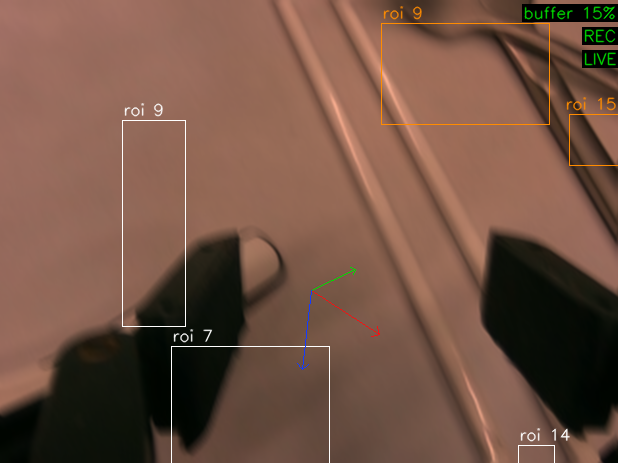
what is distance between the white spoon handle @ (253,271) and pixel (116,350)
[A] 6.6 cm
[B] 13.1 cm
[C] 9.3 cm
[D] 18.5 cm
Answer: A
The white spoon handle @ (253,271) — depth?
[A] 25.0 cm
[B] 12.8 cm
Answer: B
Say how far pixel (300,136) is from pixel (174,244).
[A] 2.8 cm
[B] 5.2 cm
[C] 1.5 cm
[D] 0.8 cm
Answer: B
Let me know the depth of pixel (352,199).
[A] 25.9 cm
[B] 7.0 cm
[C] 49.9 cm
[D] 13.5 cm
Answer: D
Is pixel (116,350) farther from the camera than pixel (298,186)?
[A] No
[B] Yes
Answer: A
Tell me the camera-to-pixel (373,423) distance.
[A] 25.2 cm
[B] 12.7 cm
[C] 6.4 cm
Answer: B
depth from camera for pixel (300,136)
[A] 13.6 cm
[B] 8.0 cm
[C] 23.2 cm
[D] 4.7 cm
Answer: A
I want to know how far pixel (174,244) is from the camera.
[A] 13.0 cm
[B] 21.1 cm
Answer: A
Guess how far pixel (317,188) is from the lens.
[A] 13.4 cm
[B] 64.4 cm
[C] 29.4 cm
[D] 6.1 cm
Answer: A
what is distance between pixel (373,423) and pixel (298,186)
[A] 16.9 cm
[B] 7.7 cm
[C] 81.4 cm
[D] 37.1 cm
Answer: B
